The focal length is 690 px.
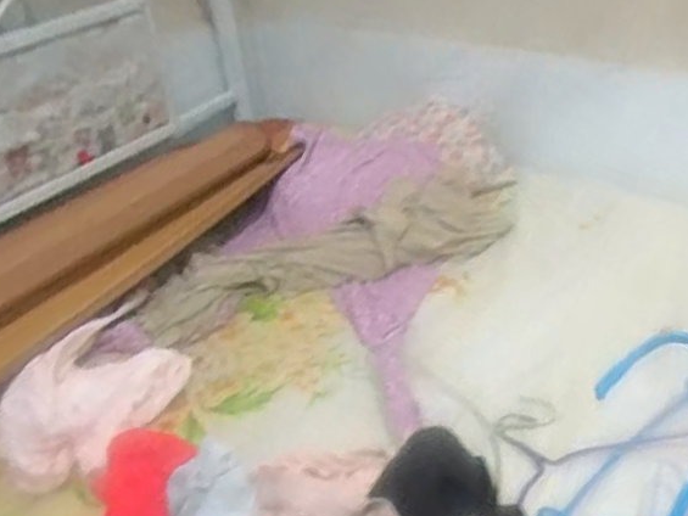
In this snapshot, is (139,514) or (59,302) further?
(59,302)

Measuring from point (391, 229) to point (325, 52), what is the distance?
0.780 m

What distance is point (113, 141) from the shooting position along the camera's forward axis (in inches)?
59.39

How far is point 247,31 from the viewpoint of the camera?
1823 millimetres

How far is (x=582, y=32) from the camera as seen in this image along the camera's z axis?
1401 mm

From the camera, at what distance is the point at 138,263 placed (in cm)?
117.7

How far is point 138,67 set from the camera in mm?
1520

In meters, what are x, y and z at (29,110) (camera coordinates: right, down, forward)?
(-0.541, -0.247, 1.341)

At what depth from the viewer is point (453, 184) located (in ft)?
4.445

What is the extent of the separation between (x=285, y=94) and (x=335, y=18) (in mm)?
230

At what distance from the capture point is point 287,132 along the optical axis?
1540mm

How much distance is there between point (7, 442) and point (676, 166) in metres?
1.262

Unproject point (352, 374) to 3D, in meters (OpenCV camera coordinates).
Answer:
(0.013, 0.163, 0.945)

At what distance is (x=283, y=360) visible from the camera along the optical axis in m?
0.998

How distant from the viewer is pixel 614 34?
1.367m

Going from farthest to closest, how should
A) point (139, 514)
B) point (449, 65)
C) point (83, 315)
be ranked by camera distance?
point (449, 65) → point (83, 315) → point (139, 514)

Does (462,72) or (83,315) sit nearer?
(83,315)

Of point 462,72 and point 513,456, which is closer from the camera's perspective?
point 513,456

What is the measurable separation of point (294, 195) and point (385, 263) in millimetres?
244

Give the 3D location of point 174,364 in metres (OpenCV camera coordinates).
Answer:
(-0.223, 0.146, 0.944)

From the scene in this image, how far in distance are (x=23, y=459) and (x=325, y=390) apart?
365 mm

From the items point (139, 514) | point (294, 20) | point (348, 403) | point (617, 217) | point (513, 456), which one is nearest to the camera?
point (139, 514)

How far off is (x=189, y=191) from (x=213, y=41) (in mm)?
594
